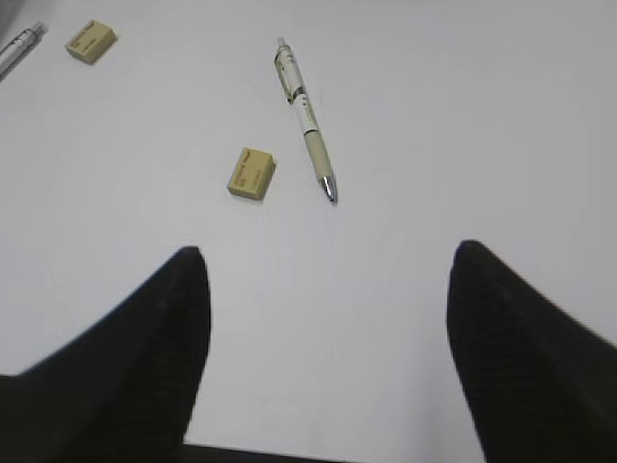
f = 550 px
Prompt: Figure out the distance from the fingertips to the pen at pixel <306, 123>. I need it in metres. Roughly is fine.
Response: 0.28

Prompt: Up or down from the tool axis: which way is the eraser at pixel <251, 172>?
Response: down

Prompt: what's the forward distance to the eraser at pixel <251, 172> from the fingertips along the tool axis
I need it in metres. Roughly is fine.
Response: 0.24

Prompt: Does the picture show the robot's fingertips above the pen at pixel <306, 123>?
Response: no

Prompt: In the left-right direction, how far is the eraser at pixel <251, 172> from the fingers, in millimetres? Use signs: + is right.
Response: -48

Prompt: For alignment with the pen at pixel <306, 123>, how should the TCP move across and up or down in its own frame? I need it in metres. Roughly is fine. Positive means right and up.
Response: [-0.01, -0.06]

